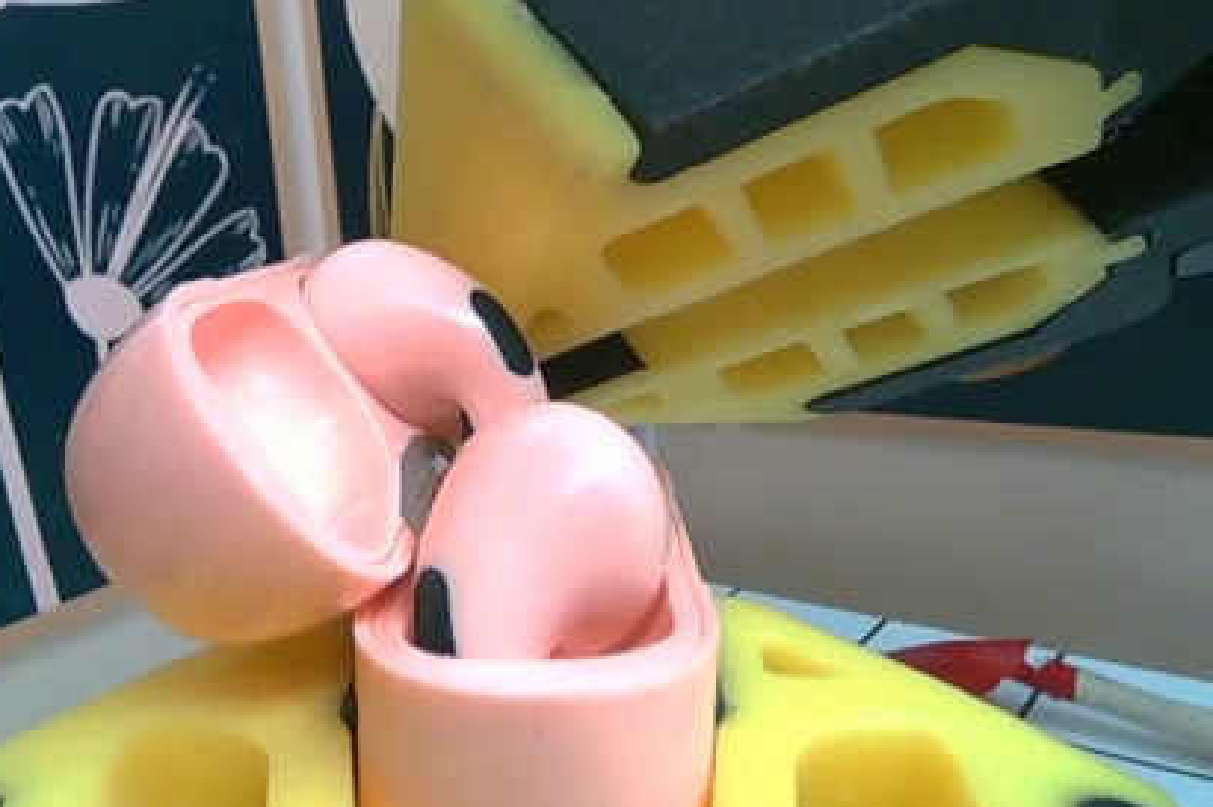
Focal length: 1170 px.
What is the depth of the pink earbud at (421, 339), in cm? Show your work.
Actual size ≈ 1.1 cm
Opposite edges: (366, 389), (481, 287)
Size in pixels = √((481 − 366)² + (389 − 287)²) = 154 px
Distance from the camera = focal length × actual size / size in pixels = 1170 × 1.1 / 154 = 8.4 cm
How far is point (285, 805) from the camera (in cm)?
6.5
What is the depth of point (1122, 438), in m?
0.66
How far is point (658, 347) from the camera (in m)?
0.12
